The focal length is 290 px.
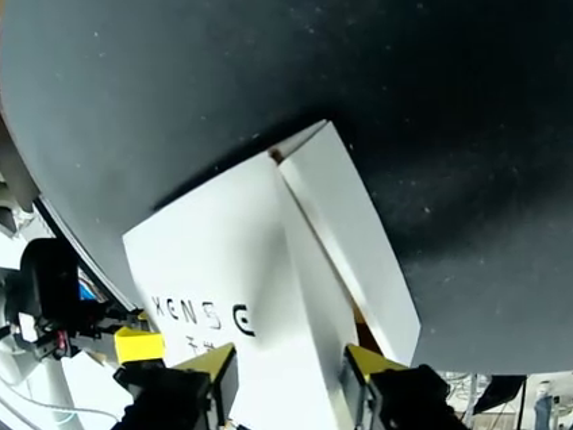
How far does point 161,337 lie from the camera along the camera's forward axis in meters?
0.20

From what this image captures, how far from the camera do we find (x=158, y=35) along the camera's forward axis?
0.397ft

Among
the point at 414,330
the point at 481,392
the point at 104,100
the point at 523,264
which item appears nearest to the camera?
the point at 523,264

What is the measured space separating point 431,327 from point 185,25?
0.23m

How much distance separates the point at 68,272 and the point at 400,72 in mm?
322

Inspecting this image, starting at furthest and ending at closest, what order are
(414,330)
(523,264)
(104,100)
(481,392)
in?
(481,392) > (104,100) > (414,330) > (523,264)

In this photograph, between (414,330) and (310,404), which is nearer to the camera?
(310,404)

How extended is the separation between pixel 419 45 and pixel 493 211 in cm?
7.3

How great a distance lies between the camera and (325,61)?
0.10m

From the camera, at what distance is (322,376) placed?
9.6 centimetres

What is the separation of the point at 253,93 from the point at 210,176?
0.07m

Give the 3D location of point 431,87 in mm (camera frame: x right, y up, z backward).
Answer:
(51, 47, -84)

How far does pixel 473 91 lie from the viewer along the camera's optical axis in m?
0.08

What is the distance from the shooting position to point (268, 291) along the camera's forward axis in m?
0.10

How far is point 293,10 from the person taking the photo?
0.292 ft

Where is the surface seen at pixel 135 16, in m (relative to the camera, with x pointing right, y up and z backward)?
(-0.086, 0.117, -0.117)

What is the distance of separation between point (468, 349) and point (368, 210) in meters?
0.14

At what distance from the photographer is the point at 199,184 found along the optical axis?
181 mm

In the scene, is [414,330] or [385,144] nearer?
[385,144]

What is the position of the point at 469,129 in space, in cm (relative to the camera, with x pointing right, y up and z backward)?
(6.7, 3.3, -8.5)

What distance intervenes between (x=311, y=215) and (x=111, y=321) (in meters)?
0.27

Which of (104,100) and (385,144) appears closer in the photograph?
(385,144)

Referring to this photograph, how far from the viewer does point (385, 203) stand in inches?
4.89
